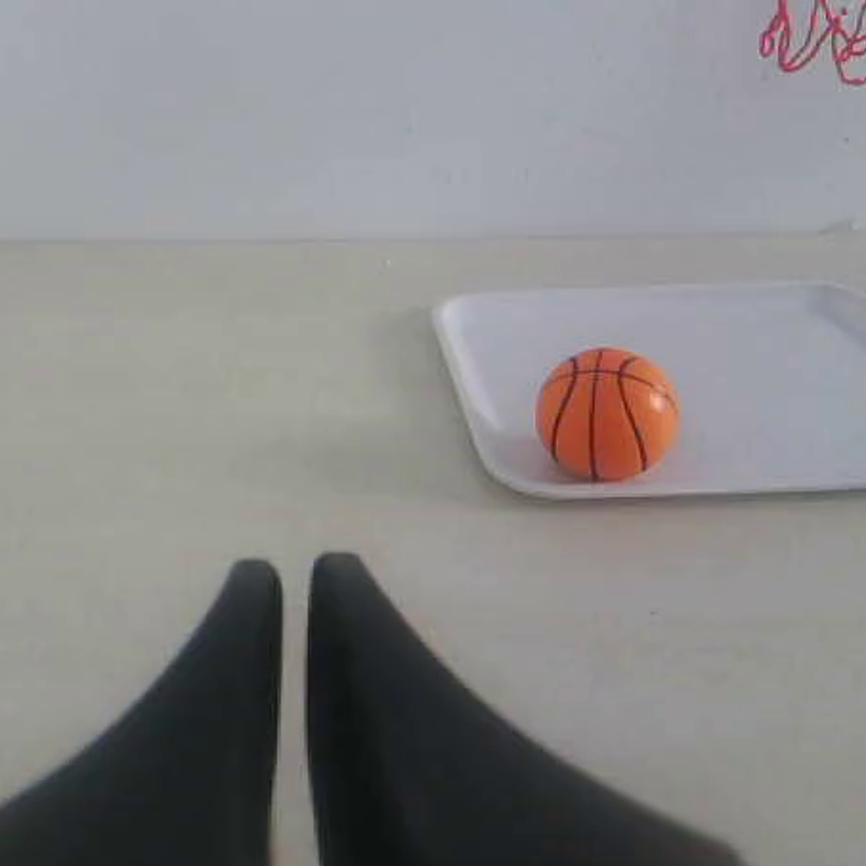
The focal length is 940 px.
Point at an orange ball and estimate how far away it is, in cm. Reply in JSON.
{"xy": [605, 411], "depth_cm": 39.9}
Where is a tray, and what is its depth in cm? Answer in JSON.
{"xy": [796, 381], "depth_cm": 50.5}
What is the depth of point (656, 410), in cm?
39.9
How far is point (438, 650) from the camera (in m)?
0.353
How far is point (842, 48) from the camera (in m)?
0.600
